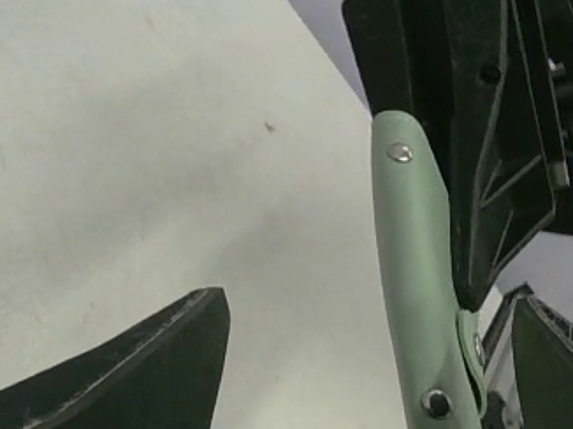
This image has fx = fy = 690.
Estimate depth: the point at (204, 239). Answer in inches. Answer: 22
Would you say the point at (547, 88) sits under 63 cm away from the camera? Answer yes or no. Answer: yes
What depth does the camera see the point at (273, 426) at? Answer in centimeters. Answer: 50
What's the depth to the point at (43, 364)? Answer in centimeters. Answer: 42
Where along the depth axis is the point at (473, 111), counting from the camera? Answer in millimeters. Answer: 229
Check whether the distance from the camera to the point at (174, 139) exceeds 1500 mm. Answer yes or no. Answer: no
